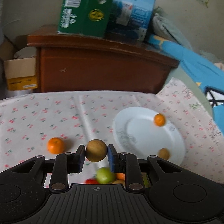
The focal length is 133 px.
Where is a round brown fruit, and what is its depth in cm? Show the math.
Location: (96, 150)
Endpoints: (96, 139), (96, 162)
Span in the image = 162 − 139 = 23 px
Physical span ≈ 2.5 cm
Distance = focal length × physical span ÷ span in the image = 133 × 2.5 ÷ 23 = 14.5 cm
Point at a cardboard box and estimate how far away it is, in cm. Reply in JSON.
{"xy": [21, 71], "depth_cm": 40.6}
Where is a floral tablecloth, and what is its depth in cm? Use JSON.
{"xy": [35, 117], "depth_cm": 28.9}
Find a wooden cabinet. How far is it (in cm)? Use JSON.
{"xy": [100, 64], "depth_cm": 35.4}
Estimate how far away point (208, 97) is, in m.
0.300
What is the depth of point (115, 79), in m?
0.407
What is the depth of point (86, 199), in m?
0.052
